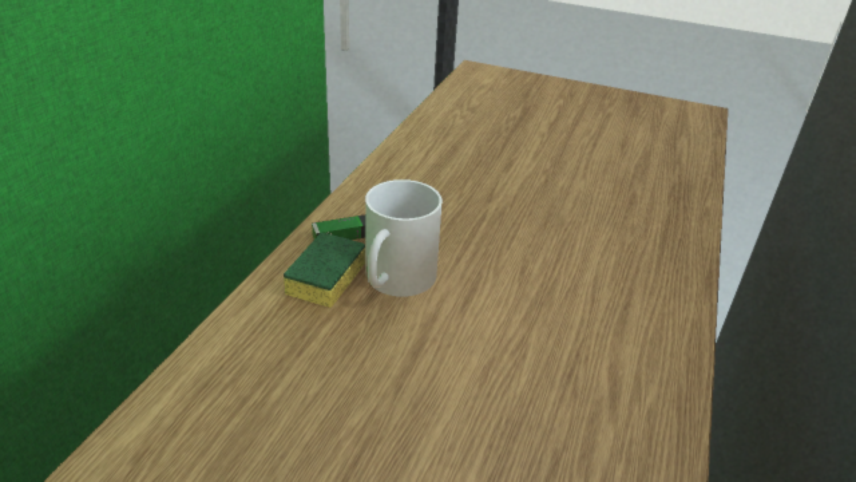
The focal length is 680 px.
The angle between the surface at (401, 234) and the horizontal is 90 deg.
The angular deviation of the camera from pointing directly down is 55 deg.
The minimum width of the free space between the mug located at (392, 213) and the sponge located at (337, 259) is 0.5 centimeters.
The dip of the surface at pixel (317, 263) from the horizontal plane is 0 deg.
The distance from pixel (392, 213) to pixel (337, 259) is 8.9 centimeters.
